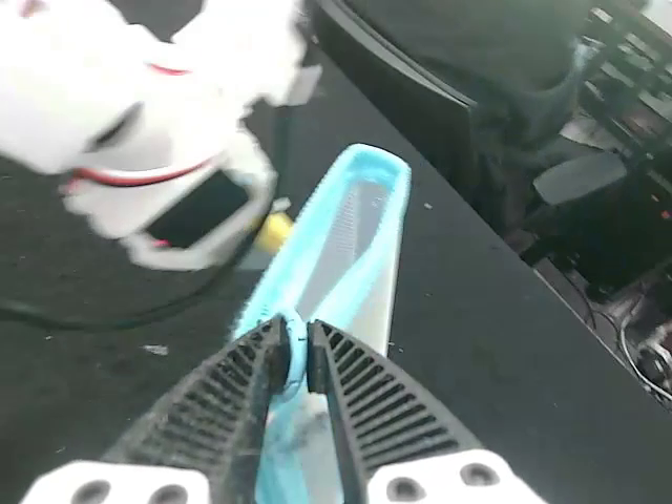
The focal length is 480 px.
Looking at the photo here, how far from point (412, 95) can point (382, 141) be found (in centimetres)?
14.5

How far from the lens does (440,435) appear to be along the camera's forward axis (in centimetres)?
8.8

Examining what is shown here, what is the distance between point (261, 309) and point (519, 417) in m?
0.294

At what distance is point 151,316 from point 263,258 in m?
0.092

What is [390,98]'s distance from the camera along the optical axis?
64.5 centimetres

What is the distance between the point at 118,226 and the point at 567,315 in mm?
435

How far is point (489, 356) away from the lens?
1.319 ft

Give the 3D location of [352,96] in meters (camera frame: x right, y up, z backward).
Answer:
(0.024, 0.175, -0.547)

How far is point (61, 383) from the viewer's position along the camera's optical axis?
0.294 m

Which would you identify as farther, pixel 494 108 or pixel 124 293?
pixel 494 108

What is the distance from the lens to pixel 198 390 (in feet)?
0.328

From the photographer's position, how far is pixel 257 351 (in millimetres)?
117

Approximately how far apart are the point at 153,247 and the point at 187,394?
0.189 ft

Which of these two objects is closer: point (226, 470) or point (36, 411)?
point (226, 470)

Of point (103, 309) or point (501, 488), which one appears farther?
point (103, 309)

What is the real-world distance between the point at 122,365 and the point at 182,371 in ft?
0.123

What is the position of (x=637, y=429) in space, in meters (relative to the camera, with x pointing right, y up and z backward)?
(0.262, -0.155, -0.406)

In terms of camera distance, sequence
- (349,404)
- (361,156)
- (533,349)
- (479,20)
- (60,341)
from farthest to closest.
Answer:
(479,20) → (533,349) → (60,341) → (361,156) → (349,404)

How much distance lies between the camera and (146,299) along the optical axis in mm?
340

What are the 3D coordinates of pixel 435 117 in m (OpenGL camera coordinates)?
(0.139, 0.175, -0.634)

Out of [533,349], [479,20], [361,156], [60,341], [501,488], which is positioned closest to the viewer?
[501,488]

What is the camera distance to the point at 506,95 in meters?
0.655

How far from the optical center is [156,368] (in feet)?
1.036
